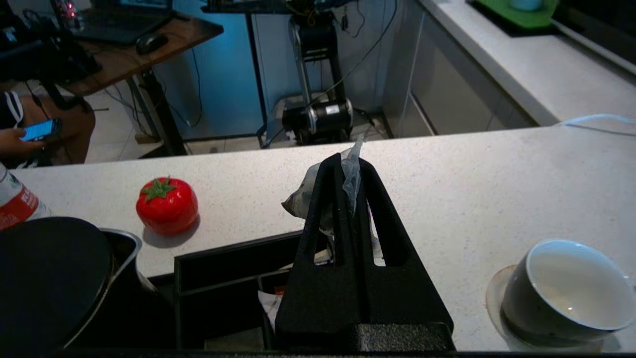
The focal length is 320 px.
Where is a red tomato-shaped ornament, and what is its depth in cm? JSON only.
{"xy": [166, 202], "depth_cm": 41.2}
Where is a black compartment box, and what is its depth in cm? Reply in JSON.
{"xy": [224, 274], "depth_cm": 34.3}
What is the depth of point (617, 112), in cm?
60.6
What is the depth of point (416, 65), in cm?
128.7
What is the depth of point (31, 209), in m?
0.404
